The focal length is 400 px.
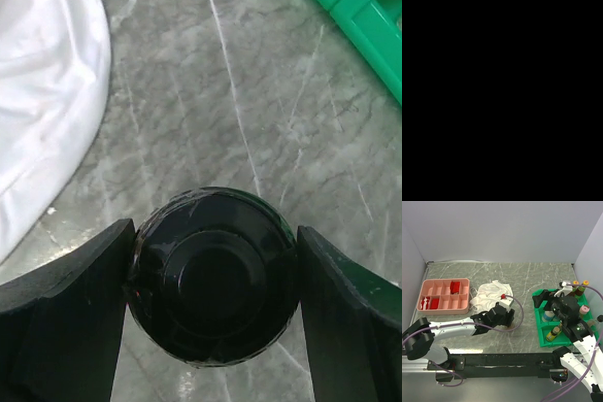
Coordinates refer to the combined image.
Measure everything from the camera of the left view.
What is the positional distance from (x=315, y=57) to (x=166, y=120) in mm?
127

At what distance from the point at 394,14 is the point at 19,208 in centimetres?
31.7

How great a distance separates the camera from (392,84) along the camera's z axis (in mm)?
274

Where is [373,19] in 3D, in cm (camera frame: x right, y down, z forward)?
(12.0, -12.6, 26.6)

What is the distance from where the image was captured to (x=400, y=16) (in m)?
0.308

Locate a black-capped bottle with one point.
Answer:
(213, 291)

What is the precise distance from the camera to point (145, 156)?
11.12 inches

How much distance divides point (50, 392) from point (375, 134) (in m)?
0.285

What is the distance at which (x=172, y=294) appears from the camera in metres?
0.125

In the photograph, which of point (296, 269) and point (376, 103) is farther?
point (376, 103)

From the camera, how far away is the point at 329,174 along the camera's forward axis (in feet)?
0.956

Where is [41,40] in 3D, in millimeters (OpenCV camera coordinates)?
(-107, -108, 275)

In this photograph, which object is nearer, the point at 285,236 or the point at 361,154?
the point at 285,236

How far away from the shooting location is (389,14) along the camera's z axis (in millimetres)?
309

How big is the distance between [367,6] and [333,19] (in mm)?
47

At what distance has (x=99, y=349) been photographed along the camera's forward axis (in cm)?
11.1

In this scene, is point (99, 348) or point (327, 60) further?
point (327, 60)

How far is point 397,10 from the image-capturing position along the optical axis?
1.018 ft
